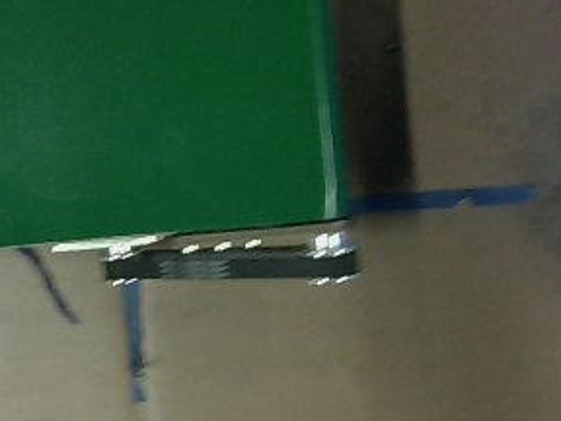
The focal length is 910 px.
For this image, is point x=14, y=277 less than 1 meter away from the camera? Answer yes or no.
yes
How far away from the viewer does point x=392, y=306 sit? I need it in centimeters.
Its depth is about 48.3 centimeters.
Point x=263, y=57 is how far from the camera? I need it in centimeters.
It's 39.1 centimeters away.
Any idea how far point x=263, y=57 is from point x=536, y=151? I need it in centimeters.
About 16.3 centimeters, straight-line.
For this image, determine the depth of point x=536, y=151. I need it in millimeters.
Maybe 469 millimeters.
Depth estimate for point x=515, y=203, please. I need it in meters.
Roughly 0.474 meters from the viewpoint.
